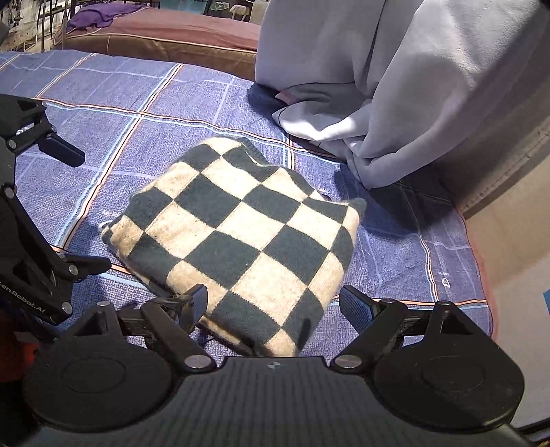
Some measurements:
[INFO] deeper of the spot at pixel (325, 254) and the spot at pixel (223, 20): the spot at pixel (223, 20)
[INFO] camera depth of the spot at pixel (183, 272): 21.4 cm
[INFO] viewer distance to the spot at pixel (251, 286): 21.3 cm
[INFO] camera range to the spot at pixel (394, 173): 40.5 cm
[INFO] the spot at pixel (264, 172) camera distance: 30.7 cm
